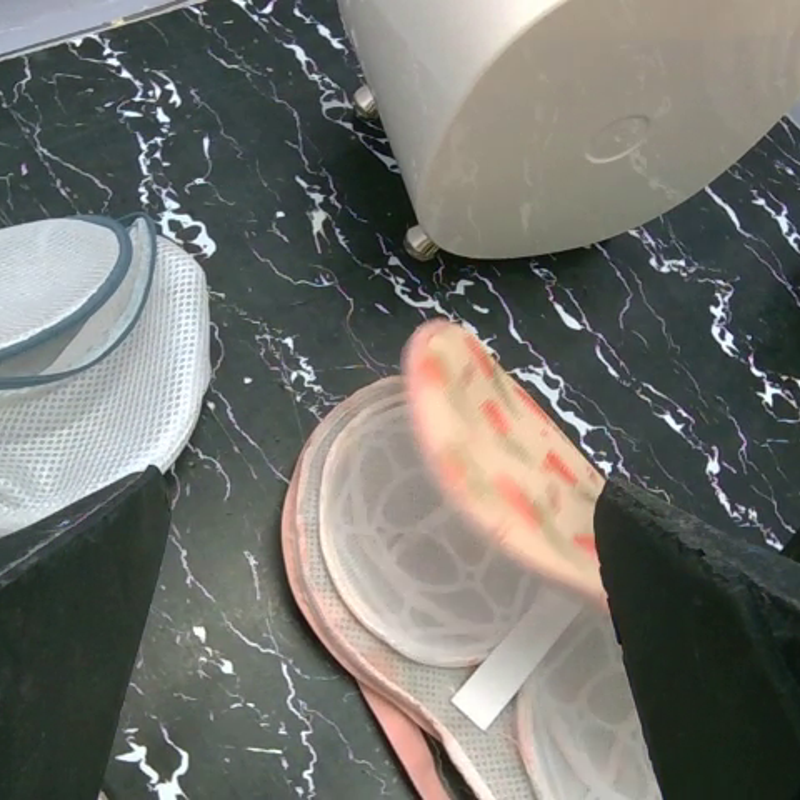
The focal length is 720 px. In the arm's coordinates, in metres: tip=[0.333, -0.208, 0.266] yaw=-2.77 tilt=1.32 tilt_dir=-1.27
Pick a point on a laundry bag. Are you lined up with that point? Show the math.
Laundry bag: at (9, 354)
Where the gripper would land, going straight down: (262, 646)
Error right in the picture ≈ -0.126 m
Error up in the picture ≈ 0.106 m
Picture right, in the arm's axes = (cos(yaw), sin(yaw)) = (cos(-2.77), sin(-2.77)) = (-0.932, -0.363)
Picture up, in the arm's axes = (-sin(yaw), cos(yaw)) = (0.363, -0.932)
Move = error right × picture right + error up × picture up = -0.126 × (-0.932, -0.363) + 0.106 × (0.363, -0.932) = (0.156, -0.053) m
Target = tip + move = (0.333, -0.208) + (0.156, -0.053) = (0.489, -0.261) m
Length of the move = √(0.156² + (-0.053)²) = 0.165 m
Lined up (within 0.02 m)? 0.165 ≥ 0.02, so no
